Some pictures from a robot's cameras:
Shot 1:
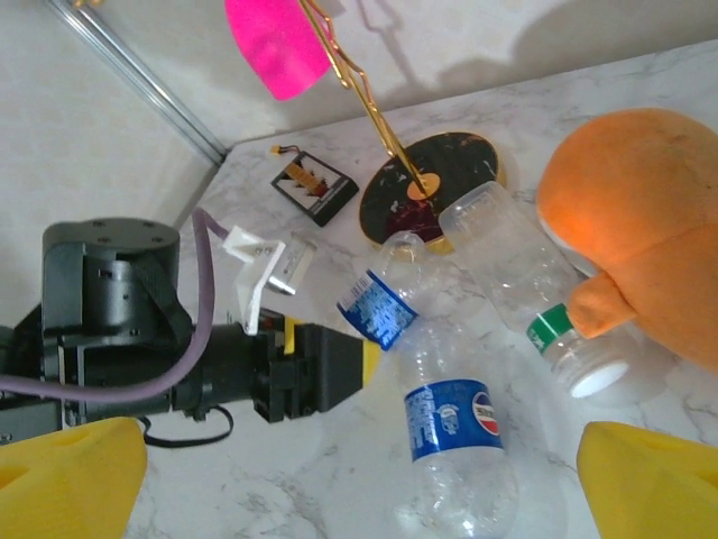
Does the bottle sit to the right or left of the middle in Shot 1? right
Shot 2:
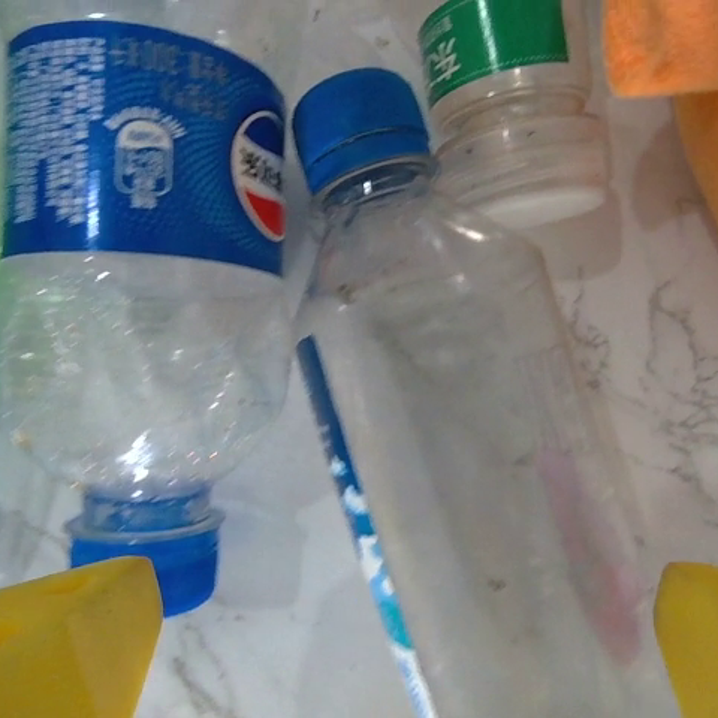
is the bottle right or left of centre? left
